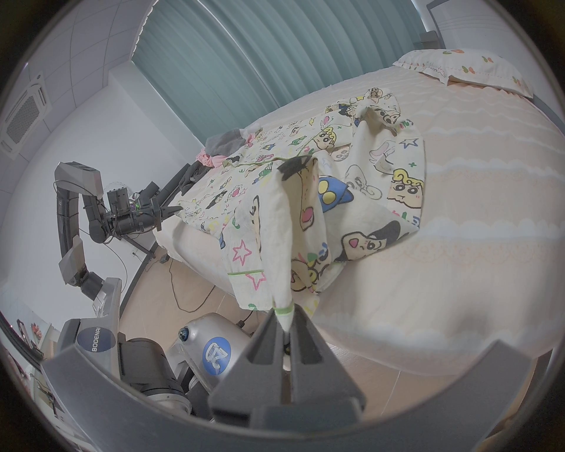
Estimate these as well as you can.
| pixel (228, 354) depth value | 0.9ft |
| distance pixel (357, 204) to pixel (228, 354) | 1.3ft |
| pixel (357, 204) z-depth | 0.3ft |
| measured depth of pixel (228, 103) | 5.1ft |
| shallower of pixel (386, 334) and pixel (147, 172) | pixel (386, 334) |
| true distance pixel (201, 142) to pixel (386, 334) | 10.2ft |
